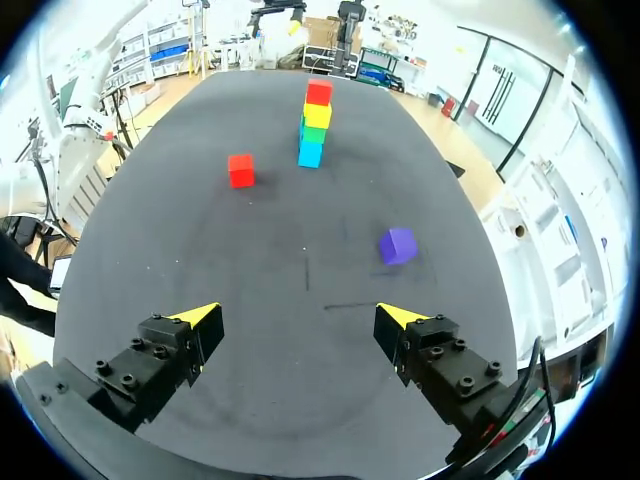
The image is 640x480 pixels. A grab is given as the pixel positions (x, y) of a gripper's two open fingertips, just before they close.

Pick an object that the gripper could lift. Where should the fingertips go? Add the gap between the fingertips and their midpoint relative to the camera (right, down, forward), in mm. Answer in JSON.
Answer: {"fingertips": [[223, 177], [261, 173]], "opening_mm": 51, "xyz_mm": [-84, -76, 259]}

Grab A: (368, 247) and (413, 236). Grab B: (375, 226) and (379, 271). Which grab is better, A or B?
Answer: A

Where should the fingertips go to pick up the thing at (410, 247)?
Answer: [[367, 253], [418, 242]]

